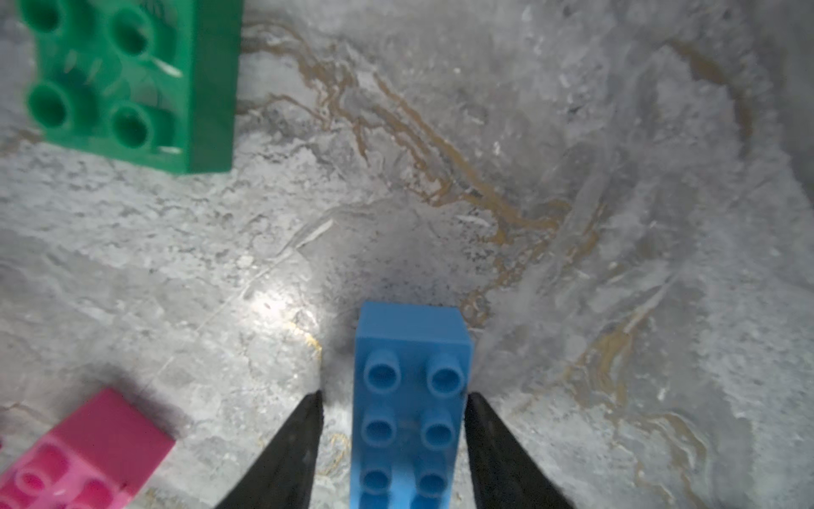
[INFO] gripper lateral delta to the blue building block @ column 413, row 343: 0.4 cm to the right.
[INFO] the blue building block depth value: 7.5 cm.
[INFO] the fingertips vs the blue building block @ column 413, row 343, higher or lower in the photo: Lower.
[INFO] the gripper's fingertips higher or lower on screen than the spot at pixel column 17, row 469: Higher.
